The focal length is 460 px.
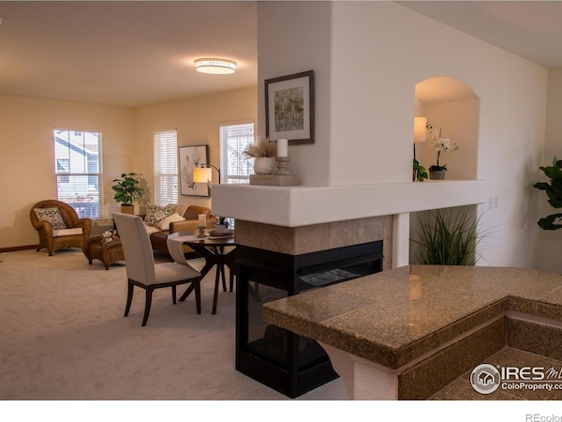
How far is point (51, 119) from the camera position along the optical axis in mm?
8104

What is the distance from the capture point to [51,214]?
25.4 feet

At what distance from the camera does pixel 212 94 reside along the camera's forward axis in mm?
7308

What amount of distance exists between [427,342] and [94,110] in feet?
28.6

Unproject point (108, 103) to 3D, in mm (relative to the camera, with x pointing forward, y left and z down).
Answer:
(8463, 3169, -1967)

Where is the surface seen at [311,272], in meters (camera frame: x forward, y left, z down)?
(2.79, -0.19, 0.37)

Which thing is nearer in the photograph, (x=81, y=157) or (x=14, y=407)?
(x=14, y=407)

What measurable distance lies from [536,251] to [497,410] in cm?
498

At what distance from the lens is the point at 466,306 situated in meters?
1.24

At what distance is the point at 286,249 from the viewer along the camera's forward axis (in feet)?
8.99

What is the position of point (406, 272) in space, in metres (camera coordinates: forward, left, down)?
(1.68, -0.46, 0.22)

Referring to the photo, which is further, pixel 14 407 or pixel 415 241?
pixel 415 241

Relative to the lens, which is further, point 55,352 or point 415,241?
point 415,241

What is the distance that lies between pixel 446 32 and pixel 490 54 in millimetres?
812

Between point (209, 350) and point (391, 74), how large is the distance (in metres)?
2.44

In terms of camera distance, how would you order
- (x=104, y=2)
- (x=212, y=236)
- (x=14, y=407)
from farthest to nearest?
(x=212, y=236) → (x=104, y=2) → (x=14, y=407)

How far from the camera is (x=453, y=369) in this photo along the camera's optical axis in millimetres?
1145

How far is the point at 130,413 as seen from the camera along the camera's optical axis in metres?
1.25

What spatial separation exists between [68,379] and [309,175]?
6.90 feet

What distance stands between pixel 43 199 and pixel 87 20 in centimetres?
538

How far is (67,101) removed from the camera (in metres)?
8.24

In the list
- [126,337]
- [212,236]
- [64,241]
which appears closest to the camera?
[126,337]

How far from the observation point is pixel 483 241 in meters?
4.36
